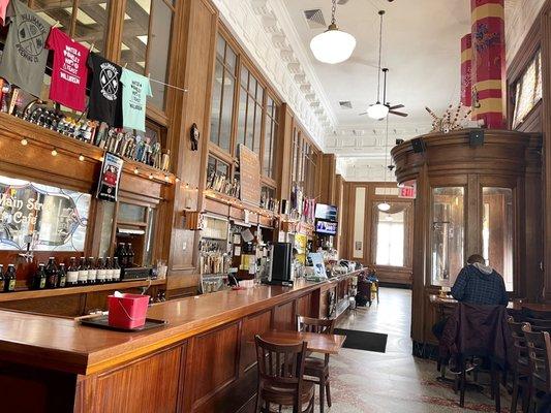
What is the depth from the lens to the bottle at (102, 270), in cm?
398.4
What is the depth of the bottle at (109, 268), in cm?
406.6
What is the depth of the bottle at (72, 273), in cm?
365.8
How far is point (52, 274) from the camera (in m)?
3.51
